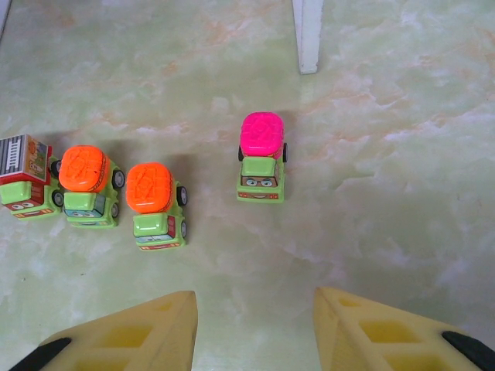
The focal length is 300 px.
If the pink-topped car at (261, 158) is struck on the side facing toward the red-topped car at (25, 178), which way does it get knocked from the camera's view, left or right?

right

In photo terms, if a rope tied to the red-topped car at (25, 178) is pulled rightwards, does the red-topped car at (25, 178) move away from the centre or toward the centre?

toward the centre

